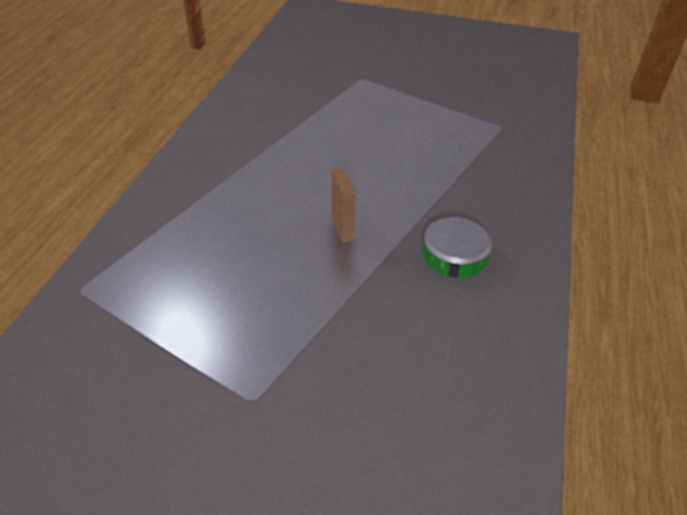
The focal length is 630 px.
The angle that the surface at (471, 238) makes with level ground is 0°.
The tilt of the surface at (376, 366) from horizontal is 0°.
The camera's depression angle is 45°.
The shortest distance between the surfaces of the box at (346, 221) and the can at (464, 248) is 9.0cm.
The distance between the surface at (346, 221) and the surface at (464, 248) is 15.3cm.
